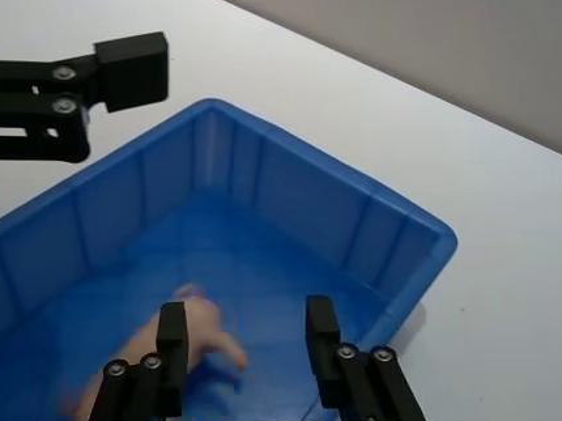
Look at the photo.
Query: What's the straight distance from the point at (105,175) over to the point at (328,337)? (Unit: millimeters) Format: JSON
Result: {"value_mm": 171}
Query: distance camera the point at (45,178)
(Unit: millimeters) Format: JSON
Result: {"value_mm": 366}
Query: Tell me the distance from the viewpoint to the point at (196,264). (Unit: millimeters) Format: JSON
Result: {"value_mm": 326}
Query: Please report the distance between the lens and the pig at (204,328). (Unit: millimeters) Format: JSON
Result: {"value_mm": 275}
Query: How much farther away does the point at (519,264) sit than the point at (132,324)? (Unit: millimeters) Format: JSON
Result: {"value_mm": 83}
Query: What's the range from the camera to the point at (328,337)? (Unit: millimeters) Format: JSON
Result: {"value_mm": 164}
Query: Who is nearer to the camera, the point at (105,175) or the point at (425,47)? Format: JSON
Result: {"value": "point at (105,175)"}
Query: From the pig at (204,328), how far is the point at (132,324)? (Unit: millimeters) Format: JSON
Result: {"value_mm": 47}
